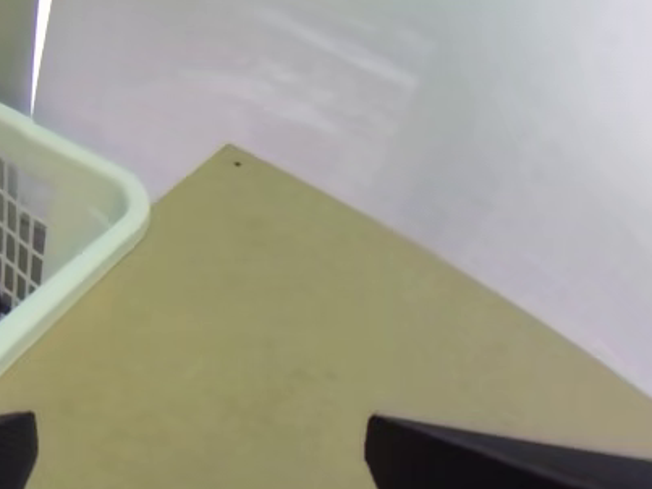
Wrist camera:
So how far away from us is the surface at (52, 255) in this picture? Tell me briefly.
The depth of the surface at (52, 255) is 18.4in.
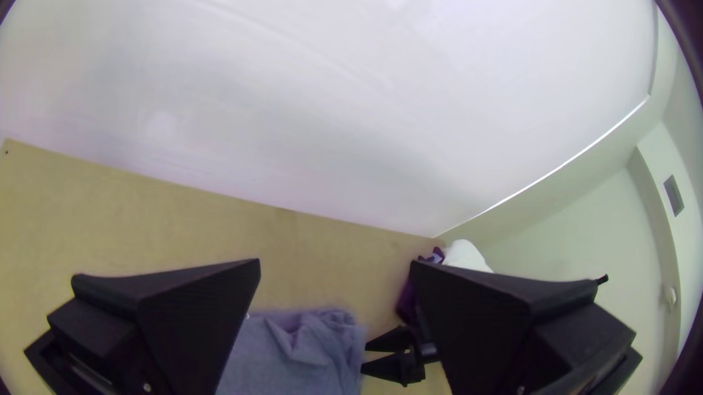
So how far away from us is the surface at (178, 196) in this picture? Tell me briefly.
The depth of the surface at (178, 196) is 13.2in.
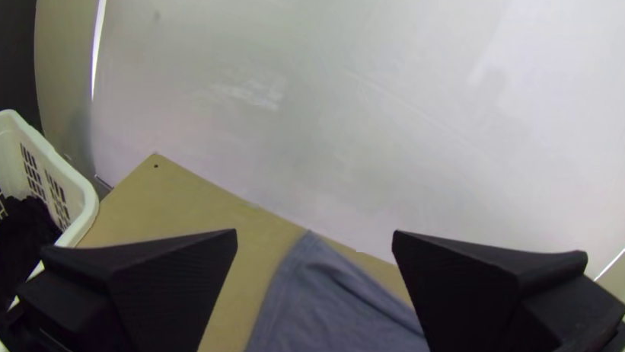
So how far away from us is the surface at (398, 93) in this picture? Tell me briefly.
The depth of the surface at (398, 93) is 14.8in.
